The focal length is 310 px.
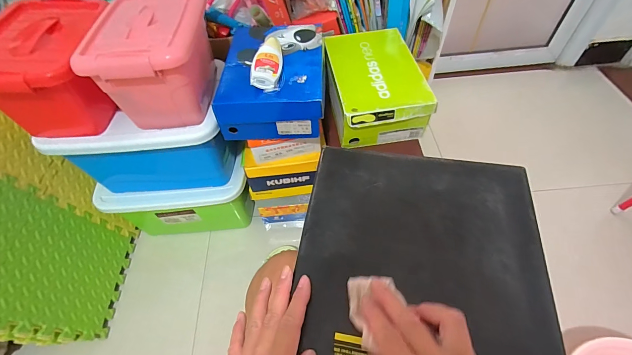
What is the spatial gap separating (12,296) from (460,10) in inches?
64.91

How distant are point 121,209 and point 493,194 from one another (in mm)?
868

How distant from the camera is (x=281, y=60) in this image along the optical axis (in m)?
0.621

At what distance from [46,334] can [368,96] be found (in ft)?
3.021

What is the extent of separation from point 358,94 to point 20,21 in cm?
68.0

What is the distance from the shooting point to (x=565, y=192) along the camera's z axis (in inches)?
40.04

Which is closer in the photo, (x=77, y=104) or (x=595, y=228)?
(x=77, y=104)

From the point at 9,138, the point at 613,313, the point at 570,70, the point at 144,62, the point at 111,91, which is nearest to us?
the point at 144,62

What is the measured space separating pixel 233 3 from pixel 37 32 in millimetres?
457

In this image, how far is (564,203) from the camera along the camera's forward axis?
1.013 m

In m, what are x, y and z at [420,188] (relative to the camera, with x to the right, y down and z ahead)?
(0.115, 0.012, 0.339)

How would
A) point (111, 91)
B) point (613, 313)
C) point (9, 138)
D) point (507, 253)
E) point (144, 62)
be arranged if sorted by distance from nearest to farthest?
1. point (507, 253)
2. point (144, 62)
3. point (111, 91)
4. point (9, 138)
5. point (613, 313)

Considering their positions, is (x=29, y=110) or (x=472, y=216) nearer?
(x=472, y=216)

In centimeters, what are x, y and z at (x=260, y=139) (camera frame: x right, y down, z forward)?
(-12.0, -8.2, 66.5)

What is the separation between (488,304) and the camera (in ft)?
0.900

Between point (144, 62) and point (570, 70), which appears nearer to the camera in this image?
point (144, 62)

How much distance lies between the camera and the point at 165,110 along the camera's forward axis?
0.592 m

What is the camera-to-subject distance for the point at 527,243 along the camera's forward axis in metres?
0.297

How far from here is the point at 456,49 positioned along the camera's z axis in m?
1.317

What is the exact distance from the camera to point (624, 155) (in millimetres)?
1305

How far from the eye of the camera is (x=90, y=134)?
2.107ft

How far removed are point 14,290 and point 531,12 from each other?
76.61 inches

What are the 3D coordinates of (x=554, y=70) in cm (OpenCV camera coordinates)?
(112.8, -50.5, 145.2)
